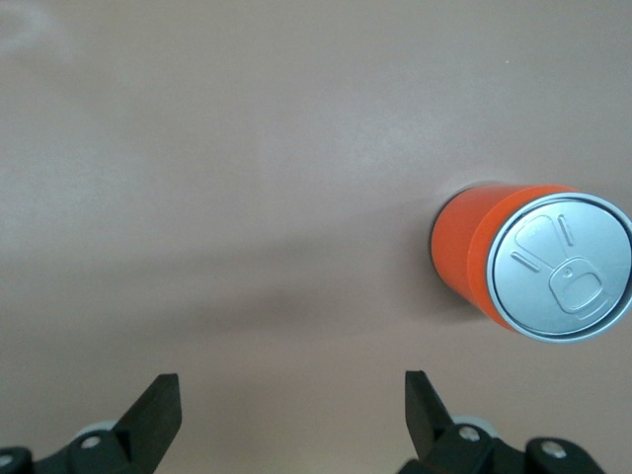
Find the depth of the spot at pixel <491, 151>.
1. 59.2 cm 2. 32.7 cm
1
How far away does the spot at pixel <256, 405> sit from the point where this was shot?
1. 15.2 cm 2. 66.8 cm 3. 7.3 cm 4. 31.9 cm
2
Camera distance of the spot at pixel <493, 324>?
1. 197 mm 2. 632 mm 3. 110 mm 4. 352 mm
2
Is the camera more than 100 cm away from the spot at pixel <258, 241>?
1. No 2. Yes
1
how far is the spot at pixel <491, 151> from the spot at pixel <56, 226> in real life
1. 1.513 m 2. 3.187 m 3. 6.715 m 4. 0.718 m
4
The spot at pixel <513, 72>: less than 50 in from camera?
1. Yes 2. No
1
